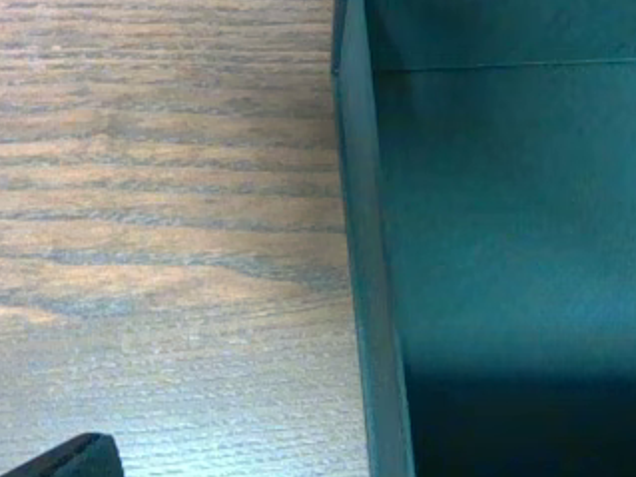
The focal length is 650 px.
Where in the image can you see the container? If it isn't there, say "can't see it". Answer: x=571, y=262
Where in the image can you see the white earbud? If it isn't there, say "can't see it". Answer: can't see it
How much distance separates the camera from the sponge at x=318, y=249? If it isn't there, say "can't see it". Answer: can't see it
